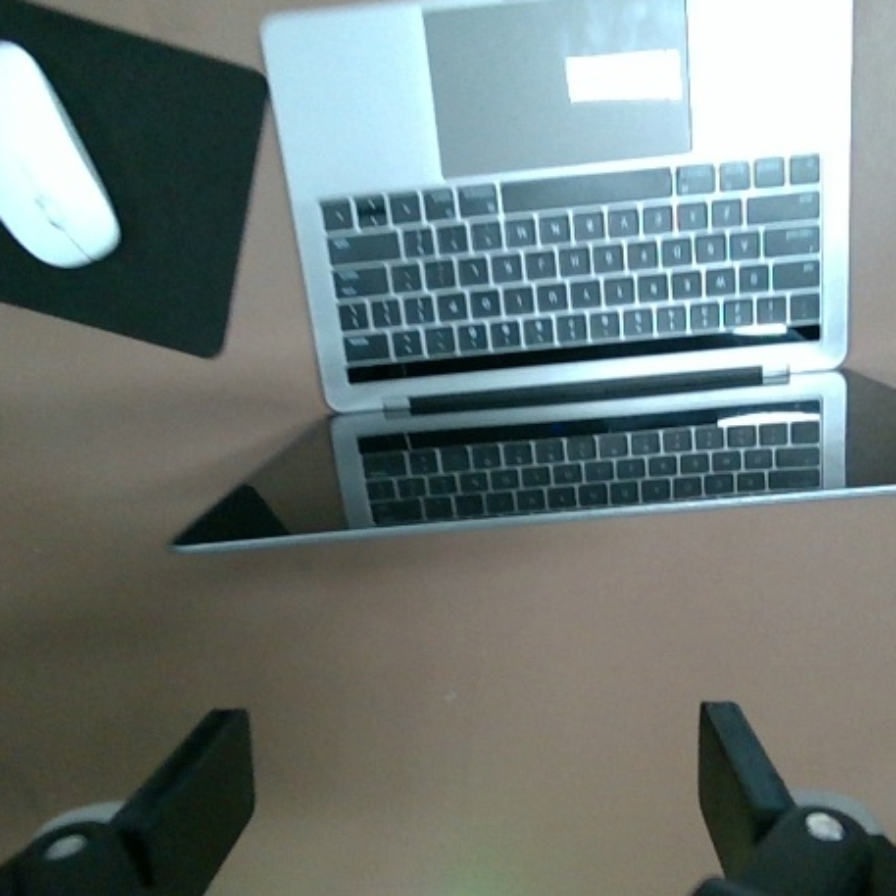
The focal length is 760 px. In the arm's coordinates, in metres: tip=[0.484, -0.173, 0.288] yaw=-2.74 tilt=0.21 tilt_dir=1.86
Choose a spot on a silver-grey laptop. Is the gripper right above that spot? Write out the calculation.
Silver-grey laptop: at (575, 191)
Where the gripper would land: (507, 503)
Error right in the picture ≈ 0.031 m
Error up in the picture ≈ 0.113 m
Picture right, in the arm's axes = (cos(yaw), sin(yaw)) = (cos(-2.74), sin(-2.74)) = (-0.920, -0.391)
Picture up, in the arm's axes = (-sin(yaw), cos(yaw)) = (0.391, -0.920)
Move = error right × picture right + error up × picture up = 0.031 × (-0.920, -0.391) + 0.113 × (0.391, -0.920) = (0.016, -0.116) m
Goal = tip + move = (0.484, -0.173) + (0.016, -0.116) = (0.500, -0.289) m
Length of the move = √(0.016² + (-0.116)²) = 0.117 m
Lined up (within 0.02 m)? 0.117 ≥ 0.02, so no
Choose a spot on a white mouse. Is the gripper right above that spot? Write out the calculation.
White mouse: at (8, 126)
Where the gripper would land: (507, 503)
Error right in the picture ≈ -0.262 m
Error up in the picture ≈ 0.150 m
Picture right, in the arm's axes = (cos(yaw), sin(yaw)) = (cos(-2.74), sin(-2.74)) = (-0.920, -0.391)
Picture up, in the arm's axes = (-sin(yaw), cos(yaw)) = (0.391, -0.920)
Move = error right × picture right + error up × picture up = -0.262 × (-0.920, -0.391) + 0.150 × (0.391, -0.920) = (0.300, -0.036) m
Goal = tip + move = (0.484, -0.173) + (0.300, -0.036) = (0.784, -0.209) m
Length of the move = √(0.300² + (-0.036)²) = 0.302 m
Lined up (within 0.02 m)? 0.302 ≥ 0.02, so no
